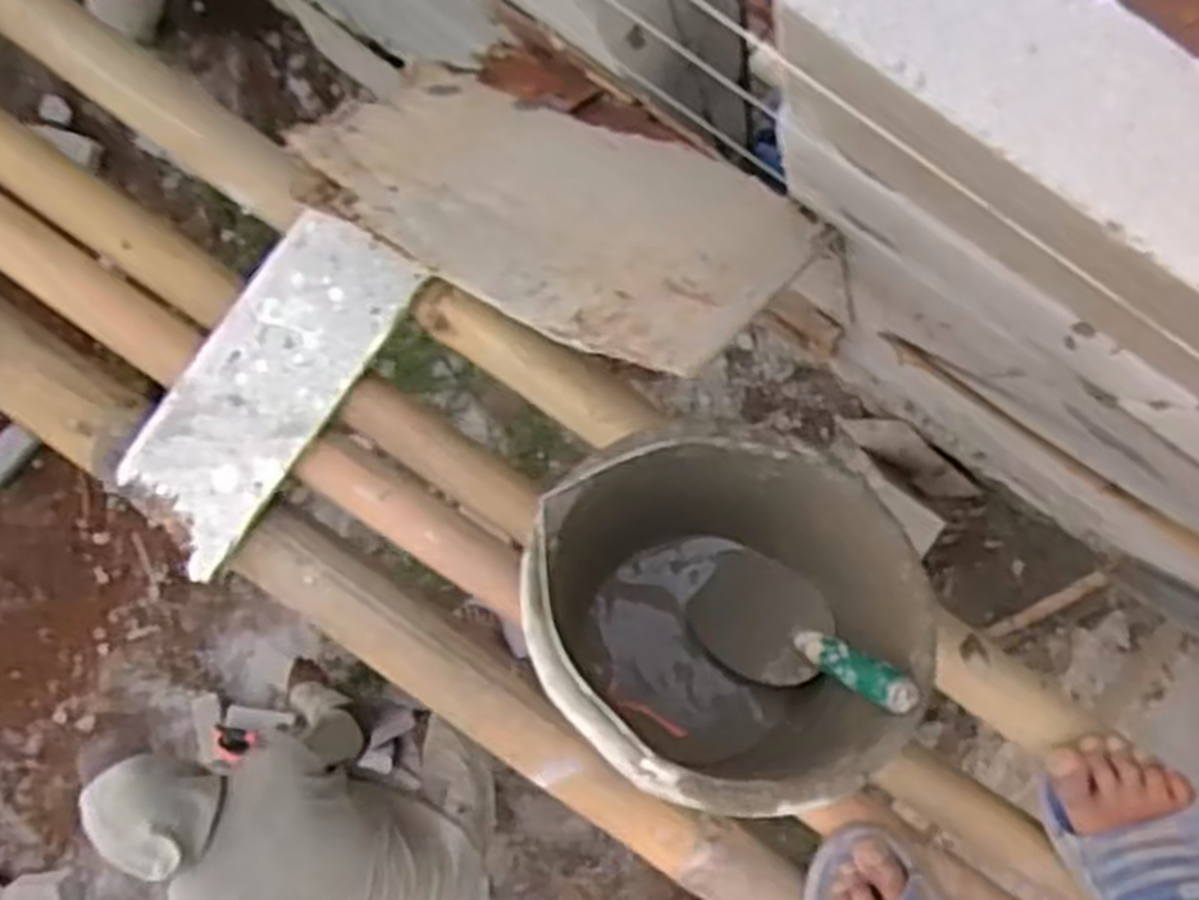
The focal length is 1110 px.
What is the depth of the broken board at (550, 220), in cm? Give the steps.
Edge pixels: (292, 129), (780, 291)
Actual span ≈ 39.6 cm
Span in the image = √((780 − 292)² + (291 − 129)²) = 514 px
Depth = focal length × actual span / span in the image = 1110 × 39.6 / 514 = 85.5 cm
